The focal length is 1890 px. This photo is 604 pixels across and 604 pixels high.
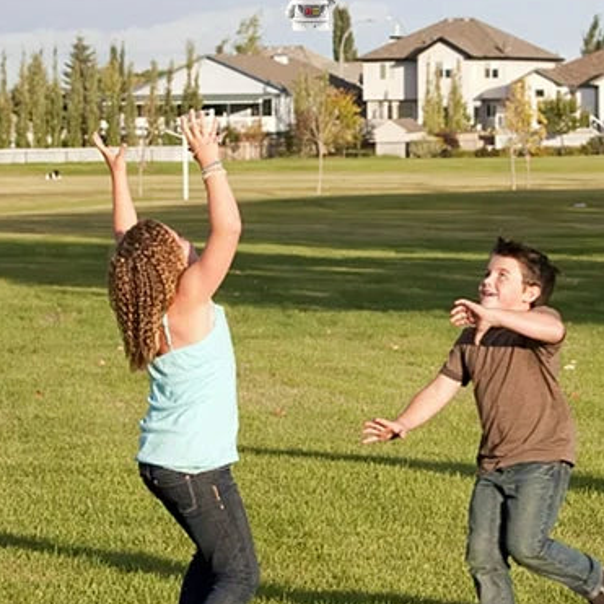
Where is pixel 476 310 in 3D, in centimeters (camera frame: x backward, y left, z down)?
(-697, -64, 3)

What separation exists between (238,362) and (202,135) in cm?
1241

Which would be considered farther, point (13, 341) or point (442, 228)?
point (442, 228)

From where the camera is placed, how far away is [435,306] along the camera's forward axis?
25.2m

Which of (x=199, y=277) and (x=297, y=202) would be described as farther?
(x=297, y=202)

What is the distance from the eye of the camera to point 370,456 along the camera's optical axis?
1265 centimetres

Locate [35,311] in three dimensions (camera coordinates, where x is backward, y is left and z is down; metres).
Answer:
(-24.60, 3.45, 0.13)

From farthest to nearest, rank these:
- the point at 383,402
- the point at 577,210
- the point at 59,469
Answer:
1. the point at 577,210
2. the point at 383,402
3. the point at 59,469

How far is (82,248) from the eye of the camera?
127 ft

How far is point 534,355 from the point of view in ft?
24.4

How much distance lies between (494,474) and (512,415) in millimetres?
247

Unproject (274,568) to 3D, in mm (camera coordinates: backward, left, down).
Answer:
(-9038, 131, 1273)

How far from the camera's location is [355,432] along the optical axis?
552 inches

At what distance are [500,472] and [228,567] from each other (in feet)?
4.12

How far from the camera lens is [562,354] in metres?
19.3

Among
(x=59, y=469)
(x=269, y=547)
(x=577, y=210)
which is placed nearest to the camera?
(x=269, y=547)

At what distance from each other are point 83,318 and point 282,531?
45.6 ft

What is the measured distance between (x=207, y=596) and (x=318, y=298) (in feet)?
64.8

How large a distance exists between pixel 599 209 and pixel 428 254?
78.5 feet

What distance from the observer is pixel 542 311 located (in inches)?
288

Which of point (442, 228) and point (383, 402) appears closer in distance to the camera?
point (383, 402)

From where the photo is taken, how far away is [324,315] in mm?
24077

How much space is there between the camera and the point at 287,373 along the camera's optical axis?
1793cm
